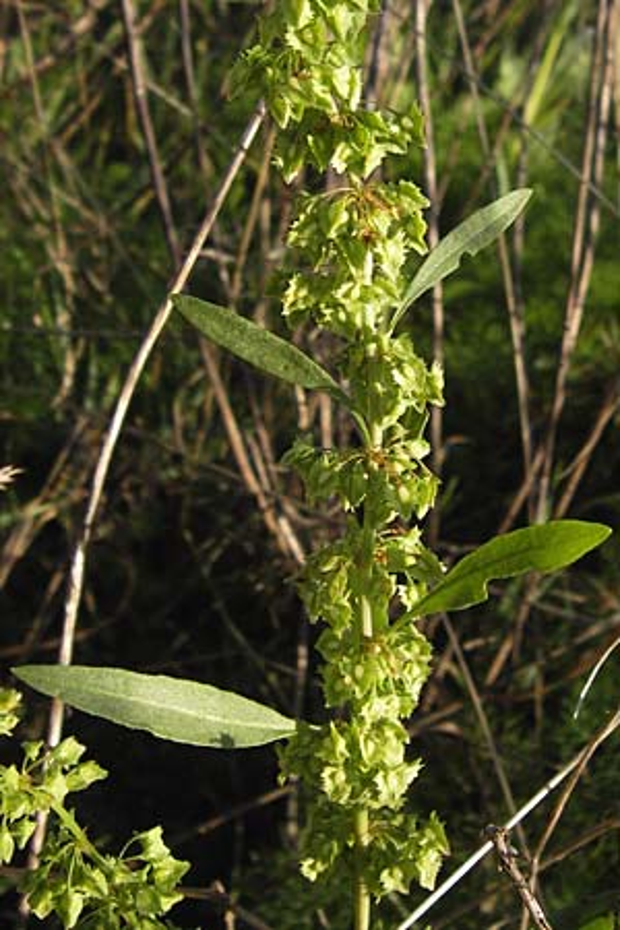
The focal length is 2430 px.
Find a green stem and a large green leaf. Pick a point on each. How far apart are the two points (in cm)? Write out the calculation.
Green stem: pixel (79, 835), depth ≈ 44.5 cm
Large green leaf: pixel (162, 705), depth ≈ 44.9 cm
Offset in the image plane ≈ 2.8 cm
Depth offset = 44.9 - 44.5 = 0.4 cm
Distance = √(offset in the image plane² + depth offset²) = √(2.8² + 0.4²) = 2.8 cm
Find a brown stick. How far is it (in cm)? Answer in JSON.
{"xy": [118, 424], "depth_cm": 54.6}
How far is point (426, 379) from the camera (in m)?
0.430
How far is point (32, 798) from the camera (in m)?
0.441
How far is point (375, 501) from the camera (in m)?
0.431
